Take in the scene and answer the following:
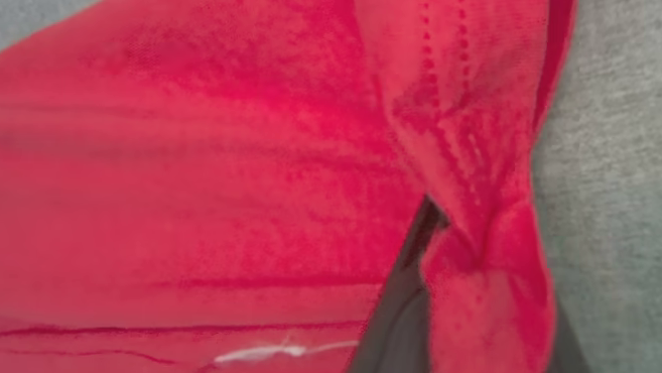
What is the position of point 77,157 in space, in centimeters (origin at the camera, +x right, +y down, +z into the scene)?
(-7.2, -0.9, 16.1)

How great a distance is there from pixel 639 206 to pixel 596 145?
0.55 inches

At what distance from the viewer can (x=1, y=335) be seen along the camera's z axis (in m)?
0.207

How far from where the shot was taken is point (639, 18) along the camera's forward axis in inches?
3.13

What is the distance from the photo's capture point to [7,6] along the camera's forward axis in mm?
195

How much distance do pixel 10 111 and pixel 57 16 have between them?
0.110 feet

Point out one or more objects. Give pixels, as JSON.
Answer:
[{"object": "garment", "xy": [208, 187]}]

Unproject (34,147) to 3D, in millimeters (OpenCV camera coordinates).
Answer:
(-88, -13, 172)

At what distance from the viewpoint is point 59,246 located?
0.562 ft

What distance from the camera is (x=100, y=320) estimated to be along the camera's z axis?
16.6 centimetres

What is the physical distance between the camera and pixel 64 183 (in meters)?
0.168

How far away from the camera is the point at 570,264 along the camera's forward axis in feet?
0.300

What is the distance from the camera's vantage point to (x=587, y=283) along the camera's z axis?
0.090m
